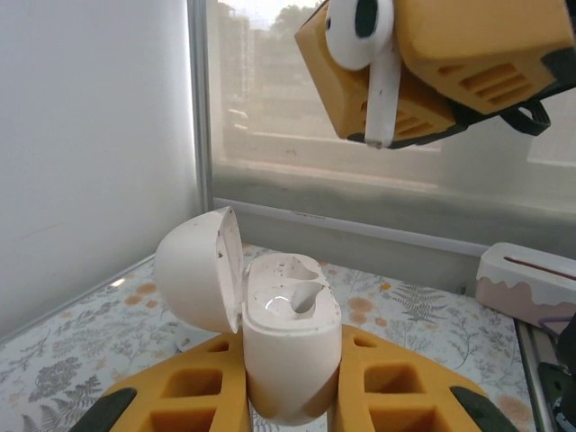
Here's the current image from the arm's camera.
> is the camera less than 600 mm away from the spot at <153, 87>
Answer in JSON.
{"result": false}
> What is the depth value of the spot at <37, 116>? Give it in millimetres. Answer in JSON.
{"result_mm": 572}
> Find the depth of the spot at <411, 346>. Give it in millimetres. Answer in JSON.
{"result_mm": 545}
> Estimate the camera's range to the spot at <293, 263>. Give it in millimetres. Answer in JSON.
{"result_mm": 82}
